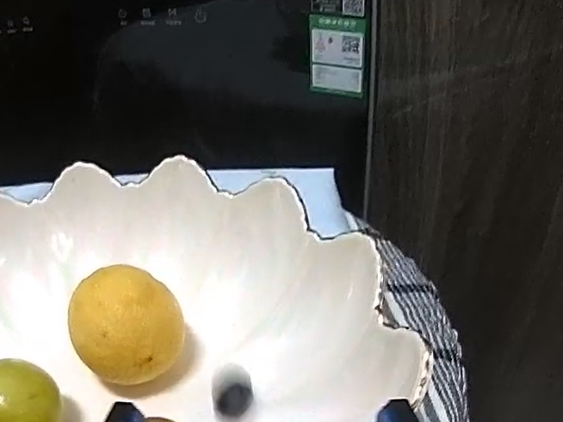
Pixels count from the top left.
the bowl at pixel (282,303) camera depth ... 25.2 centimetres
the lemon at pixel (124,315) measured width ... 5.6 centimetres
